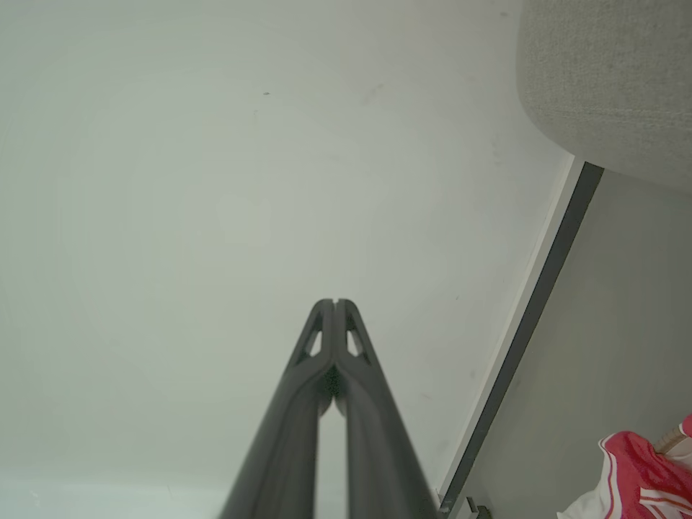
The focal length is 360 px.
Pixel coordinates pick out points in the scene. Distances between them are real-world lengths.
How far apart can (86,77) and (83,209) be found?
21.4 cm

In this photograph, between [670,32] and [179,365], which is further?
[179,365]

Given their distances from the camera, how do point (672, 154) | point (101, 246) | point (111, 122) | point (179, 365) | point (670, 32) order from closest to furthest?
point (670, 32) → point (672, 154) → point (111, 122) → point (101, 246) → point (179, 365)

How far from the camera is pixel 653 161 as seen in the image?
237mm

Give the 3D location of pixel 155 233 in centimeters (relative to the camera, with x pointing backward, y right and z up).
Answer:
(-63.5, -34.7, 4.8)

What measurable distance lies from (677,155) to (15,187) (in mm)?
853

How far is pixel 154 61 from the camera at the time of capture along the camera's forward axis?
0.53 meters

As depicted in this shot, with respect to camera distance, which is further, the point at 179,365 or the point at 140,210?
the point at 179,365

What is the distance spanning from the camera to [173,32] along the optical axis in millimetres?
514

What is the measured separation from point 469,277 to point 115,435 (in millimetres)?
939

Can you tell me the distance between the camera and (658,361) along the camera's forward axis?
1.617ft

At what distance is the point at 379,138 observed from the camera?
0.59 m

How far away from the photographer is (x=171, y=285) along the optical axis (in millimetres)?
680

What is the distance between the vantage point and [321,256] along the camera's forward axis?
0.67m

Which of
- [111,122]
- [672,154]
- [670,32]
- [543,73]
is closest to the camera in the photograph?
[670,32]

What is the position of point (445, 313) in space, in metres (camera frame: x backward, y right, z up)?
(-0.745, 0.211, -0.116)

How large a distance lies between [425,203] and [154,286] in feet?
1.77

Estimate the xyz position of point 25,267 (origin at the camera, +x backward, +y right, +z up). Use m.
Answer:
(-0.641, -0.612, -0.013)

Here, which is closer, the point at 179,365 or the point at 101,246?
the point at 101,246

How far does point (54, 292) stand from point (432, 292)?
756 mm

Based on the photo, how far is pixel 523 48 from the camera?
323 mm

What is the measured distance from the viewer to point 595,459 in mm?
572

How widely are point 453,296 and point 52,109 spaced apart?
770mm
